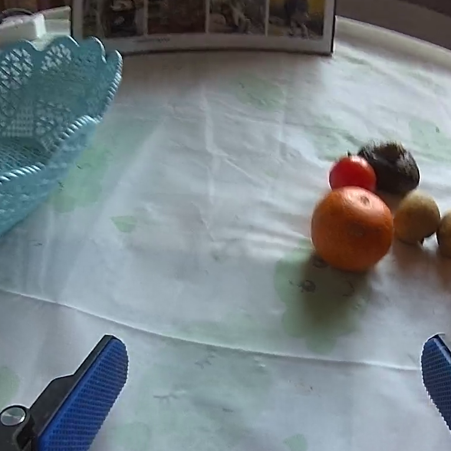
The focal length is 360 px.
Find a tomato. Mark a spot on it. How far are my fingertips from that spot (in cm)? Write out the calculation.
Where the fingertips would meet: pixel (271, 332), depth ≈ 13.1 cm
Tomato: pixel (352, 171), depth ≈ 19.4 cm
Forward = object depth − fingertip depth = 19.4 − 13.1 = 6.3 cm
Right of the fingertips ≈ 4.4 cm
Down from the fingertips ≈ -7.1 cm
Total distance = √(forward² + right² + down²) = √(6.3² + 4.4² + (-7.1)²) = 10.5 cm
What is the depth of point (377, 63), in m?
0.388
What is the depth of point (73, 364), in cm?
11.9
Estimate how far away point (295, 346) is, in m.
0.141
